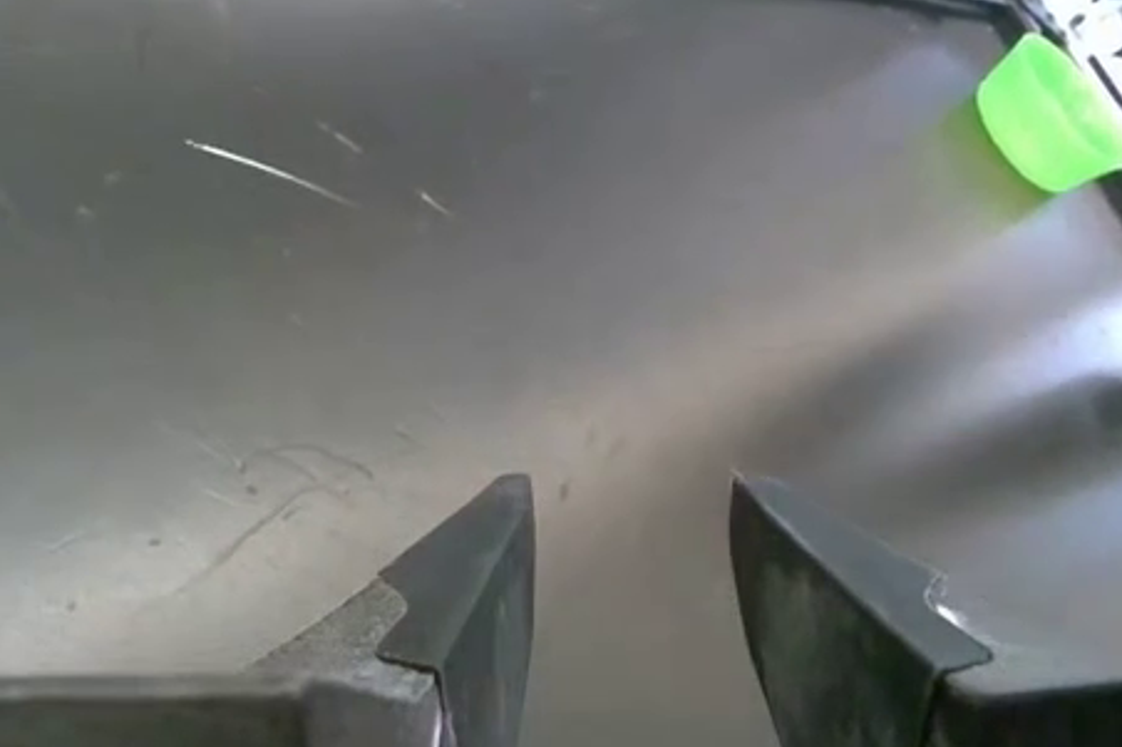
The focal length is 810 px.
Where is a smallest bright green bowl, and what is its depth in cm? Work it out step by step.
Location: (1048, 110)
Edge pixels: (999, 61), (1101, 176)
Apparent span = √((1101 − 999)² + (176 − 61)²) = 154 px
Physical span ≈ 9.3 cm
Depth = focal length × physical span / apparent span = 810 × 9.3 / 154 = 48.9 cm
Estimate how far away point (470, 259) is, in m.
0.262
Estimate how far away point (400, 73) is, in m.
0.285
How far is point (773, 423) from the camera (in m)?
0.293
